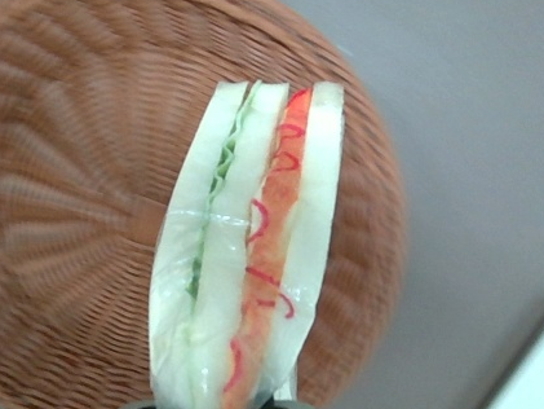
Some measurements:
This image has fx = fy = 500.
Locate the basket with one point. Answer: (x=43, y=212)
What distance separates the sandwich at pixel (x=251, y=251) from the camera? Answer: 13.0 cm
